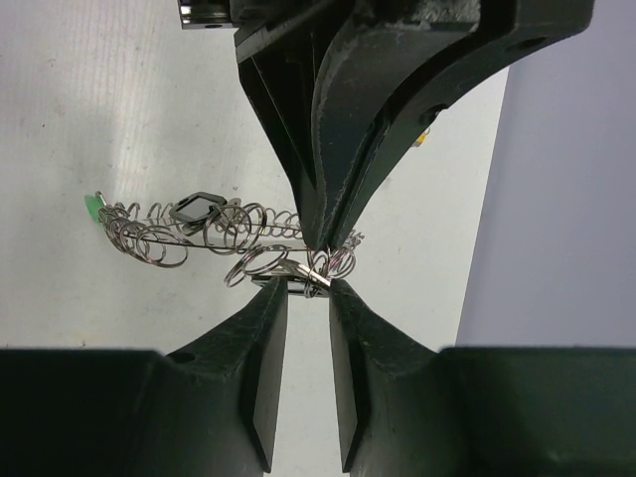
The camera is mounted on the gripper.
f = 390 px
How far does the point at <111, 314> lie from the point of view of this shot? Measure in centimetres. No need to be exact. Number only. 33
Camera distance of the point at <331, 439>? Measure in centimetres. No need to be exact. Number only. 53
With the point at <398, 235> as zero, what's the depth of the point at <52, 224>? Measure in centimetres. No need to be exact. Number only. -26
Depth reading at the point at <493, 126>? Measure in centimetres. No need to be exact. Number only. 67
